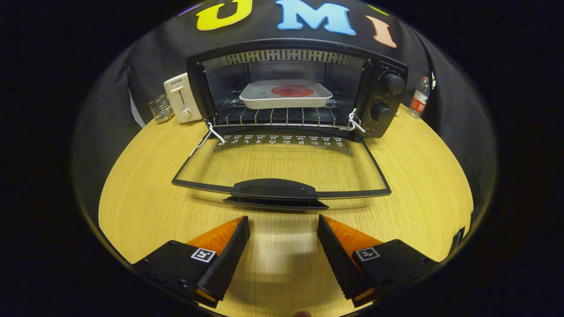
Input: Which lies at a shorter distance from the camera: the surface at (203, 80) or the surface at (222, 130)?
Output: Should be the surface at (203, 80).
Input: Which is nearer to the camera, would you say: the surface at (193, 96) or the surface at (246, 243)?
Output: The surface at (246, 243) is closest.
Input: Please report the distance between the lens and the surface at (220, 223).
Output: Maybe 154mm.
Input: Depth to the surface at (220, 74), please.
Output: Roughly 191mm.
Input: Tell me the distance between the camera and the surface at (269, 172).
Output: Approximately 203mm.
